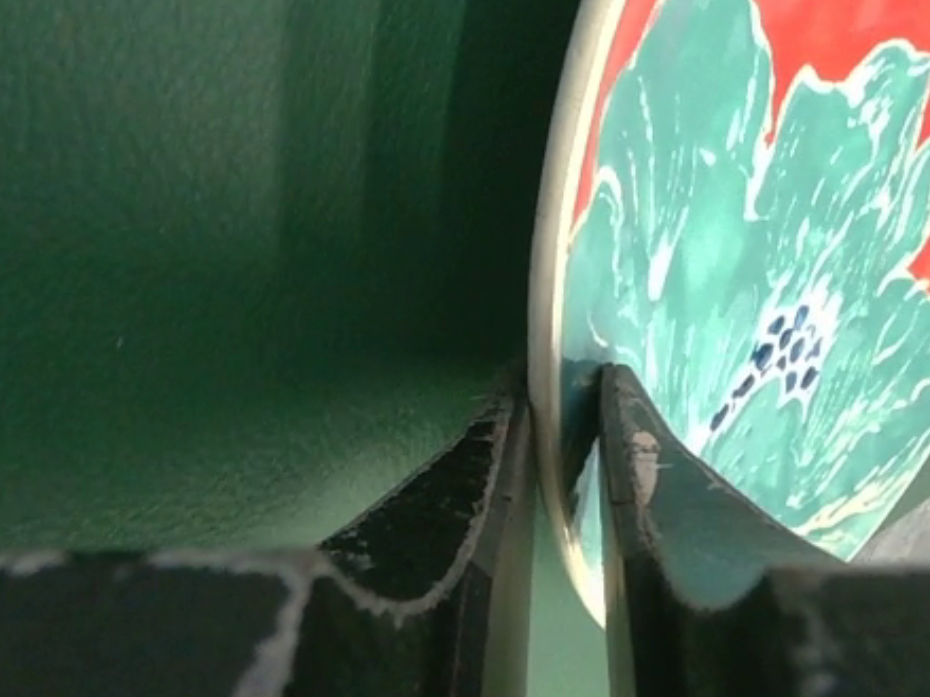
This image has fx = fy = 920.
1. I need the approach-axis distance from the fingertips to the plate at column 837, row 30.
approx. 2.9 inches
2. Lateral offset direction of the plate relative to the TCP: left or right?
right
